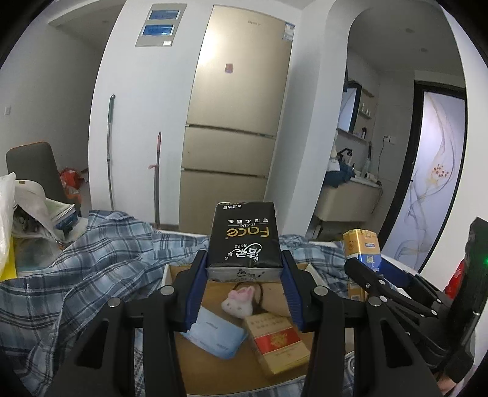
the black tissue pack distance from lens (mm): 115
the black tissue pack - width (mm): 44
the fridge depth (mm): 954
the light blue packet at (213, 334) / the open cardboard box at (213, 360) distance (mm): 35
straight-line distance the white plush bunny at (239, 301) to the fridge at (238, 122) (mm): 932
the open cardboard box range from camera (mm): 158
